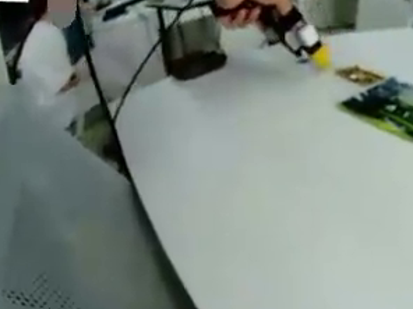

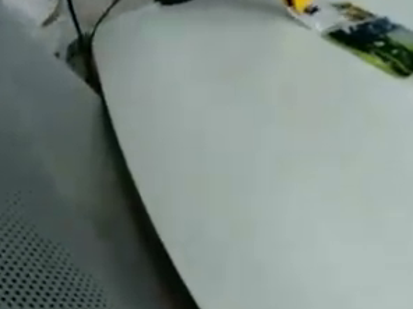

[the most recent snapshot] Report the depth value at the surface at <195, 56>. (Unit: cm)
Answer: 30.9
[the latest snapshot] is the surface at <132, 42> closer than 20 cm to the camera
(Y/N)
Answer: N.
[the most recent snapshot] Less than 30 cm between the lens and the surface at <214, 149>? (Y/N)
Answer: Y.
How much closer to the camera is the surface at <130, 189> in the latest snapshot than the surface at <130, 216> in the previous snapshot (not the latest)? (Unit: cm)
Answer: 4.4
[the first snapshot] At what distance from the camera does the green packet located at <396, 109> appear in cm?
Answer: 30.0
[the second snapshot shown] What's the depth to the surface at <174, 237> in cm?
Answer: 17.2
